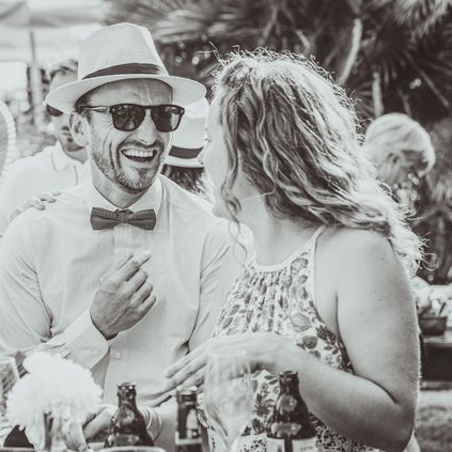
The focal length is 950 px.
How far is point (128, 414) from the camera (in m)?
2.03
